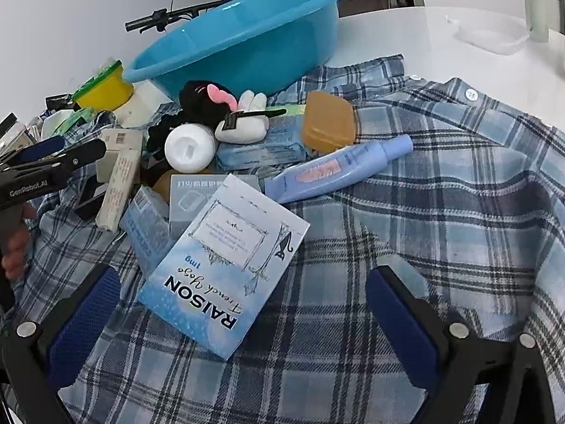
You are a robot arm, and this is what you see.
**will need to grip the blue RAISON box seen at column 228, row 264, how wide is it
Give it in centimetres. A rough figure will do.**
5

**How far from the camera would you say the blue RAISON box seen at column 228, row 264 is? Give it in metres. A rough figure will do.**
0.14

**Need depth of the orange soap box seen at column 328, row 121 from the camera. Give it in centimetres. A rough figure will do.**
22

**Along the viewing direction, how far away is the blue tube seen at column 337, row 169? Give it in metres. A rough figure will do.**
0.19

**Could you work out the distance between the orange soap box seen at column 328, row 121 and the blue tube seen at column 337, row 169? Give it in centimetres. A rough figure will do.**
5

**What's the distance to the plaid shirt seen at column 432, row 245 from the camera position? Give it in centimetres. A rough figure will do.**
14

